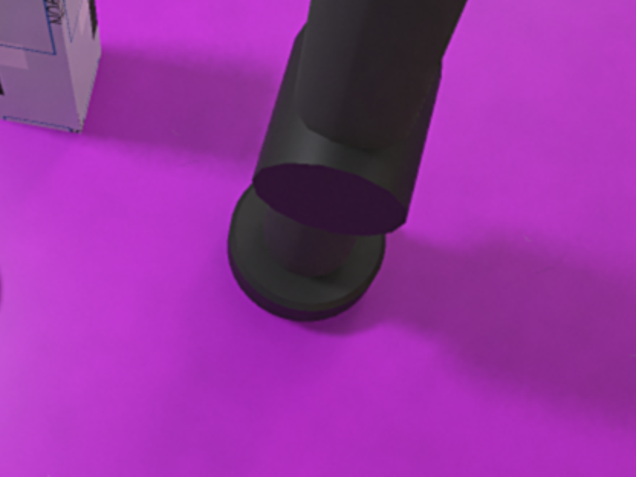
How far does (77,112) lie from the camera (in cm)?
69.5

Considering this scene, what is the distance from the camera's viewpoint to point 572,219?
756 millimetres

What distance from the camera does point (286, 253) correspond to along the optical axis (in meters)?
0.650

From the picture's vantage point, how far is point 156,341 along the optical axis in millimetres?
683

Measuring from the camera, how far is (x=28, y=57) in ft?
2.071

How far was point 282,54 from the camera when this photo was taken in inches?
30.36

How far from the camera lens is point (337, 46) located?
422 mm

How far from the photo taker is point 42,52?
2.046 feet
